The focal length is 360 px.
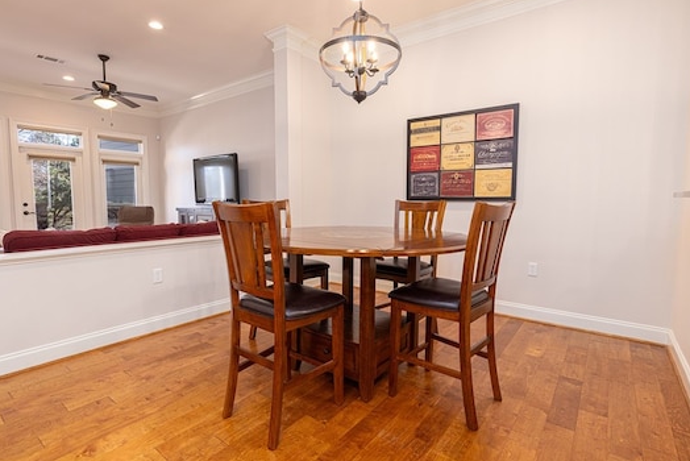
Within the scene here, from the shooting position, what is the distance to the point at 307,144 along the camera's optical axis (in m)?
4.00

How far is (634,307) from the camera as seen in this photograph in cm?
272

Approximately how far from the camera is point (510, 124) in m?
3.08

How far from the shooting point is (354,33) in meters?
2.15

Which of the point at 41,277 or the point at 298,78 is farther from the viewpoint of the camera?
the point at 298,78

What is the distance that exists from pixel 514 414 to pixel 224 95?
566 cm

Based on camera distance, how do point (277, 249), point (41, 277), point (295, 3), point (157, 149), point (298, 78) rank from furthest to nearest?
point (157, 149), point (298, 78), point (295, 3), point (41, 277), point (277, 249)

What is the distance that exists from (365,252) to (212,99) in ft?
17.7

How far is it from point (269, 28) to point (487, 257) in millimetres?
3246

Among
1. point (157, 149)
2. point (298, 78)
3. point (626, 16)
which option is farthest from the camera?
point (157, 149)

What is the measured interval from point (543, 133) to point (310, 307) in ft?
8.25

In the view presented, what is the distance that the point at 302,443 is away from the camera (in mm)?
1546

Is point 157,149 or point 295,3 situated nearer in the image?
point 295,3

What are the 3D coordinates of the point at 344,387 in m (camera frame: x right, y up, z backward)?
(-0.01, -0.86, -1.98)

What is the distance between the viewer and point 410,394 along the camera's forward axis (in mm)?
1950

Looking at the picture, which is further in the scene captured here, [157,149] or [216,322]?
[157,149]

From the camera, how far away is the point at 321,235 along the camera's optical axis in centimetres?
221

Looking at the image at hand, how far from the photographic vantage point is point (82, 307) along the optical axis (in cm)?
238

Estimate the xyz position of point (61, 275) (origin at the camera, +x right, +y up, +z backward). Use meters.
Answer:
(-1.85, -0.29, -2.27)

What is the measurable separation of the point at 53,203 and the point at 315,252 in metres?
6.39

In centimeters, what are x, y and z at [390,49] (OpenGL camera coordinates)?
(27, 109, -214)

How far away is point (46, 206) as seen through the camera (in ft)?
18.9

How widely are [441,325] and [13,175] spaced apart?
6.50 m
